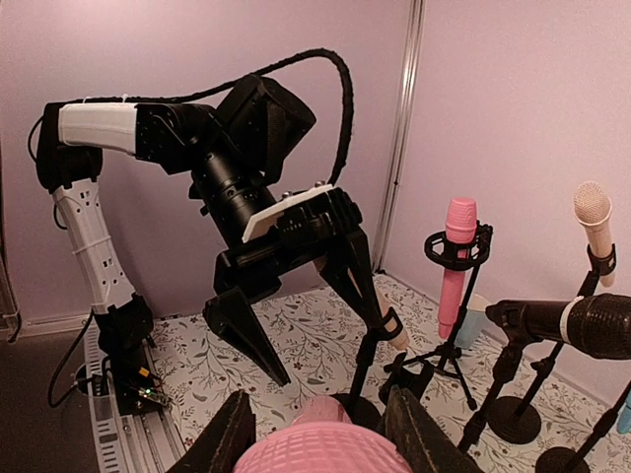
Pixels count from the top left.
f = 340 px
How far is the point at x=164, y=249 from me, looking through this camera?
[1] 68.7 cm
[2] 97.7 cm
Answer: 1
For this image, is the camera closer to the point at x=114, y=306 or not, when compared with the point at x=254, y=129?
[1] No
[2] Yes
Answer: 1
Estimate the camera's range to the point at x=594, y=236.
[1] 31.4 cm
[2] 65.5 cm
Answer: 1
